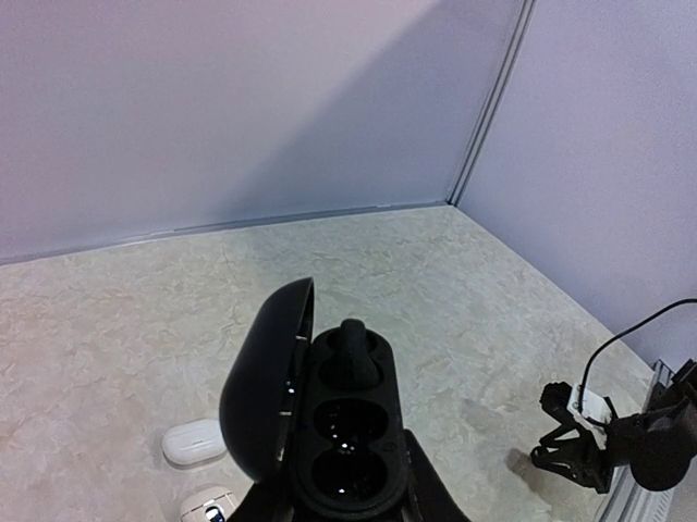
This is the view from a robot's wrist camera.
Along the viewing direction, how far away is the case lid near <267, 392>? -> approximately 0.063 m
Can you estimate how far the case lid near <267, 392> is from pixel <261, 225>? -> approximately 0.628 m
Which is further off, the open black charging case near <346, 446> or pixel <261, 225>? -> pixel <261, 225>
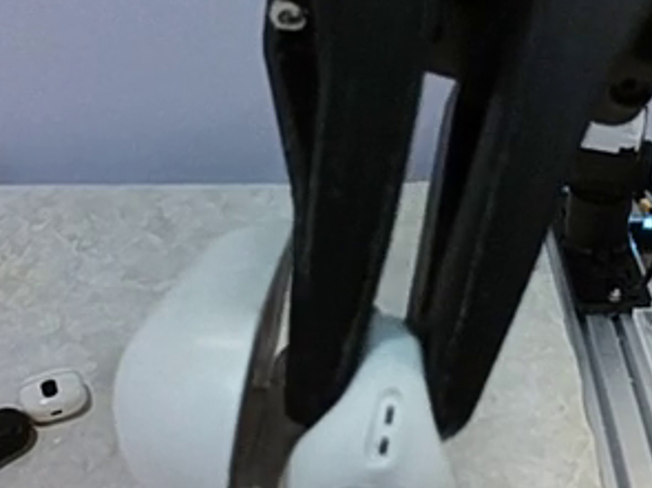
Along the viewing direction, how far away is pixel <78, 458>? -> approximately 0.519 m
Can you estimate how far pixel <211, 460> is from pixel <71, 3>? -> approximately 0.873 m
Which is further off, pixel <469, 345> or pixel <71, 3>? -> pixel <71, 3>
